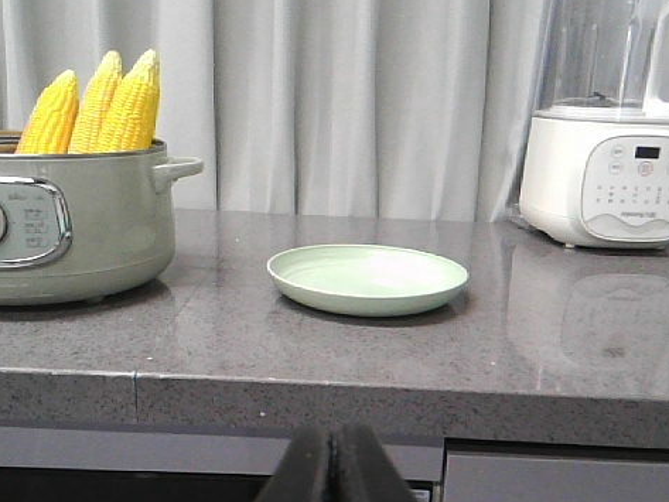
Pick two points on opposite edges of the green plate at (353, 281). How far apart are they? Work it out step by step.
Actual size ~ 18.0 cm
Edges: (273, 281), (468, 281)
Size in pixels = 468 - 273 = 195 px
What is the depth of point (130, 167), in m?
0.607
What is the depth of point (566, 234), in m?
0.924
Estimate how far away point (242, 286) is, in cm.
70.8
